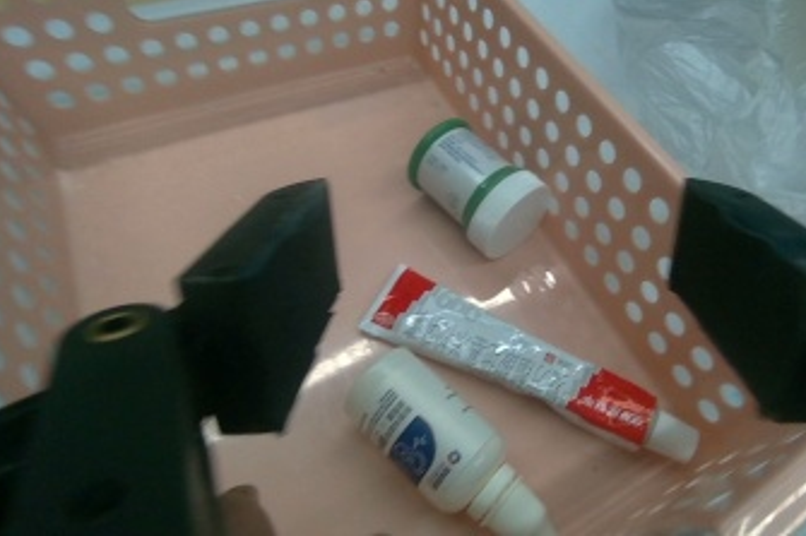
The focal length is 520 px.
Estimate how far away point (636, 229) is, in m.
0.192
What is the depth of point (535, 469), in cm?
19.1
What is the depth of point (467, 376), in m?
0.208
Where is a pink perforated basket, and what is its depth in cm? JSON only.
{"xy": [147, 121], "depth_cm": 26.2}
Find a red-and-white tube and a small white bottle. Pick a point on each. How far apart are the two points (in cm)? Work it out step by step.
Red-and-white tube: at (419, 316), depth ≈ 20.9 cm
Small white bottle: at (431, 433), depth ≈ 16.4 cm
Gap across the image ≈ 3.2 cm
Depth gap = 20.9 - 16.4 = 4.5 cm
Distance = √(gap across the image² + depth gap²) = √(3.2² + 4.5²) = 5.5 cm
